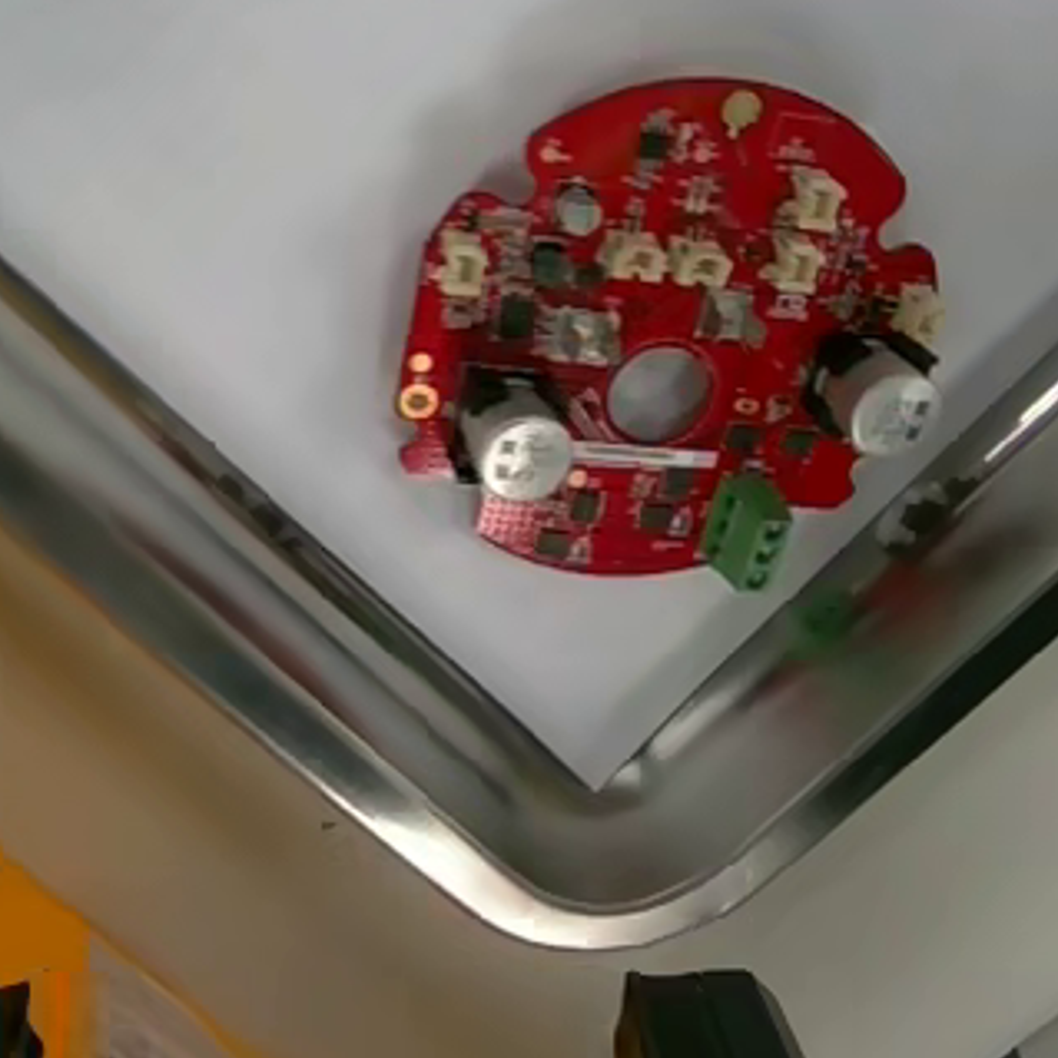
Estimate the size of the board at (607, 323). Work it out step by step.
Real span ≈ 8.9 cm
Opposite edges: (412, 307), (935, 350)
Apparent span = sqrt((935 - 412)^2 + (350 - 307)^2) = 525 px
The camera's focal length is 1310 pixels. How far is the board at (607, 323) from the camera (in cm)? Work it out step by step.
Distance = focal length * real span / apparent span = 1310 * 8.9 / 525 = 22.2 cm
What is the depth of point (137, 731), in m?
0.24
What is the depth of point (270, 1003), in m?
0.27
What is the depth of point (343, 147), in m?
0.21
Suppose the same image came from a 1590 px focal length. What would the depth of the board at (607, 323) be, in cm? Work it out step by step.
Distance = focal length * real span / apparent span = 1590 * 8.9 / 525 = 27.0 cm
